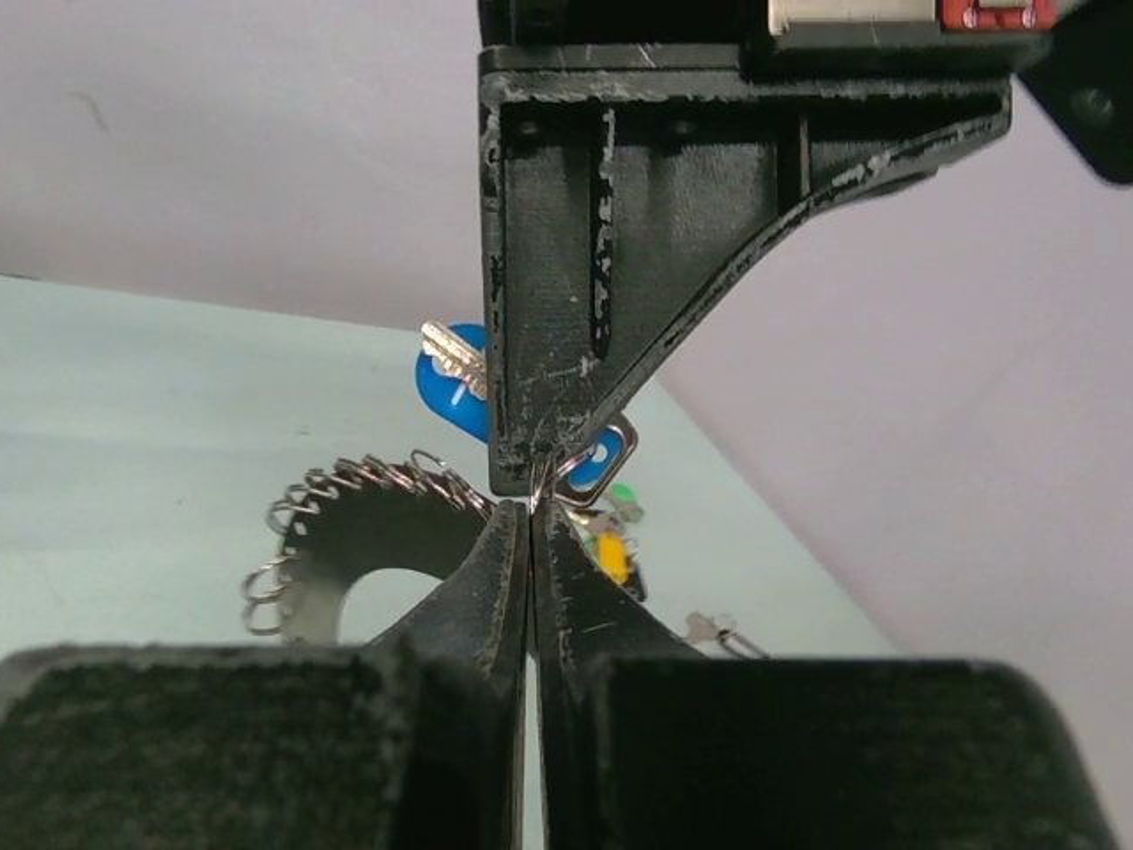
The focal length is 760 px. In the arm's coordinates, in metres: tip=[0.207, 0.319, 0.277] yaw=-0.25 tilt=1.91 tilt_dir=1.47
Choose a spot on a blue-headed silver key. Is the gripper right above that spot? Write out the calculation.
Blue-headed silver key: pixel (455, 394)
Going straight down, the gripper lands: below the picture
Offset right in the picture ≈ -0.020 m
Offset up in the picture ≈ 0.026 m
Picture right, in the arm's axes = (cos(yaw), sin(yaw)) = (cos(-0.25), sin(-0.25)) = (0.969, -0.247)
Picture up, in the arm's axes = (-sin(yaw), cos(yaw)) = (0.247, 0.969)
Move = offset right · picture right + offset up · picture up = -0.020 · (0.969, -0.247) + 0.026 · (0.247, 0.969) = (-0.013, 0.030) m
New position = tip + move = (0.207, 0.319) + (-0.013, 0.030) = (0.194, 0.349) m
Length of the move = √((-0.013)² + 0.030²) = 0.033 m
Lined up (within 0.02 m)? 0.033 ≥ 0.02, so no
